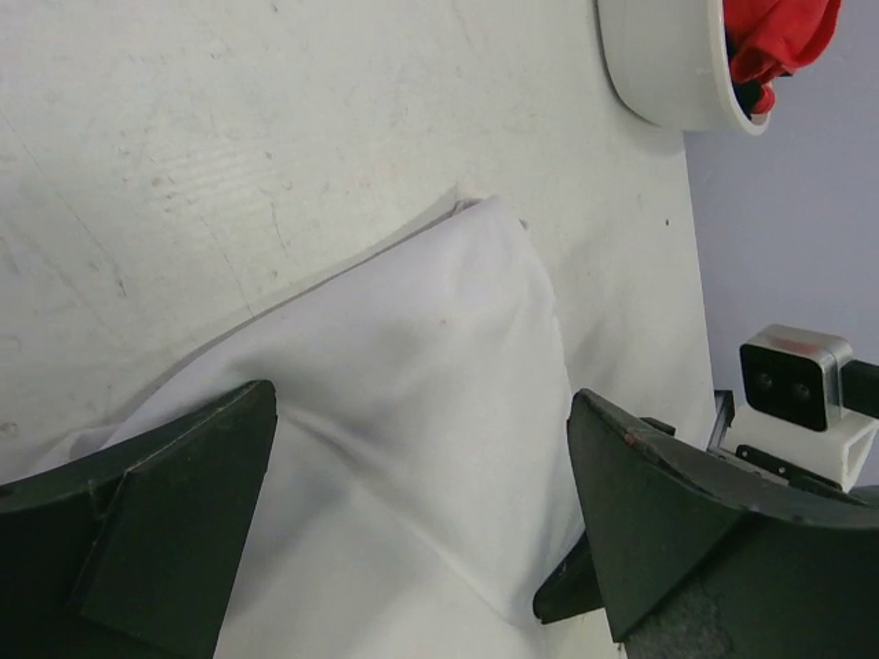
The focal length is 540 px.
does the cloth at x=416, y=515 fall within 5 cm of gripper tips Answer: no
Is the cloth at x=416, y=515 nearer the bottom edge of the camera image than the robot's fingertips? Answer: yes
